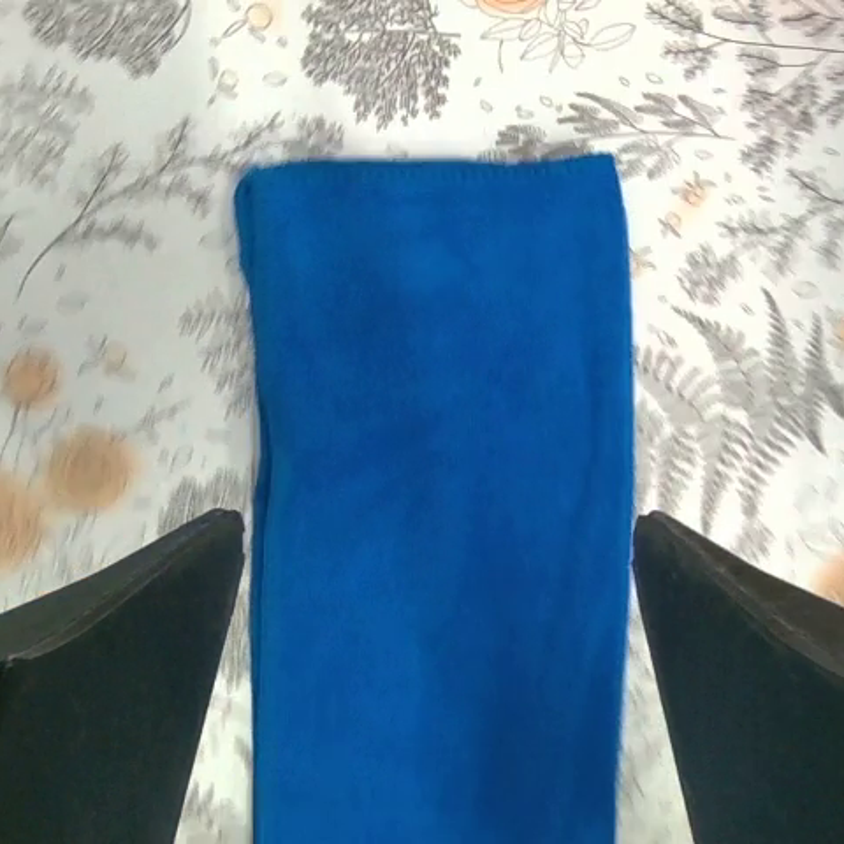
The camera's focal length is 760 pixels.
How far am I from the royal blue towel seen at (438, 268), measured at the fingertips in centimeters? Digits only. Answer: 16.4
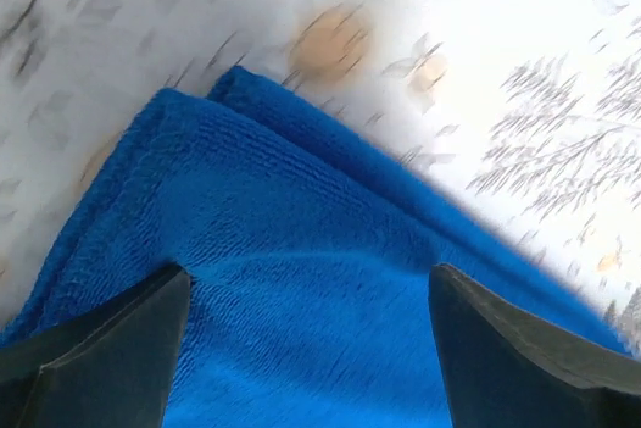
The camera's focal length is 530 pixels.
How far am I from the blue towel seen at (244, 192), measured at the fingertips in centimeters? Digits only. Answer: 3.2
